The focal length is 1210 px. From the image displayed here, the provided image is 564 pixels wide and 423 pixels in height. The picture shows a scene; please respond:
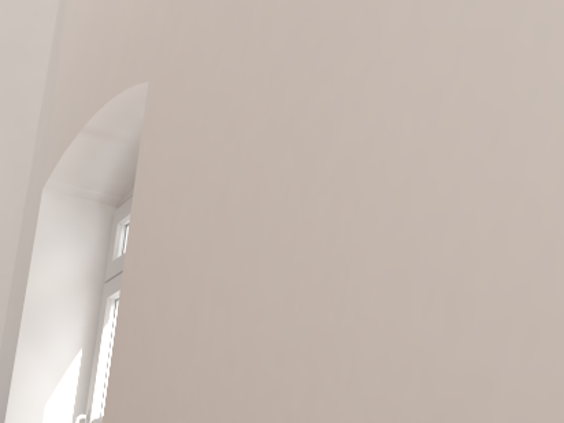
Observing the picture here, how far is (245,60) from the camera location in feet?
10.8

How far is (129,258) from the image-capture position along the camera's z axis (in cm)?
385

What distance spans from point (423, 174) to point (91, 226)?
3173 millimetres

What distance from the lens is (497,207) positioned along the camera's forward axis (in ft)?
6.76

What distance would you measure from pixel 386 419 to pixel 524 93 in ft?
2.07

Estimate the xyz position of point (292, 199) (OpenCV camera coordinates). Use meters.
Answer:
(0.02, -0.03, 2.81)

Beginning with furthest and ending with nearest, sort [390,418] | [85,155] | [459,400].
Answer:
[85,155] > [390,418] > [459,400]

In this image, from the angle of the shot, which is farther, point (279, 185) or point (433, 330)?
point (279, 185)

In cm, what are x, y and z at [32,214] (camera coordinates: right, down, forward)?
(-110, 1, 530)

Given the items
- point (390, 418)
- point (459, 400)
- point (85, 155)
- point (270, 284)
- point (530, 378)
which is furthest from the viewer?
point (85, 155)

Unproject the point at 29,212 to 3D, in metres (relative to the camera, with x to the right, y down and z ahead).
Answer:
(-1.13, 0.01, 5.35)

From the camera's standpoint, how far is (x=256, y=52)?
3.24m

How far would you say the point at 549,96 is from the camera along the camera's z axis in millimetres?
1999

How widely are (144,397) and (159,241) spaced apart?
0.48 meters

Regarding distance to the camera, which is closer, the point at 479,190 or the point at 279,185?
the point at 479,190

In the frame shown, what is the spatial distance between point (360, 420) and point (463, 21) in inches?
30.4

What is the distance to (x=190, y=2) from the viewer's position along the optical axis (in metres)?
3.87

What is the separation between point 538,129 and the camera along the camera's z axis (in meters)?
2.00

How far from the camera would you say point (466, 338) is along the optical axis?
205 centimetres

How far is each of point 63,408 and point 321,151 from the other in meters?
2.65

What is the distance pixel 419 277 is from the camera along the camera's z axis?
2.23 meters

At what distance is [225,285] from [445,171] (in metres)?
0.97
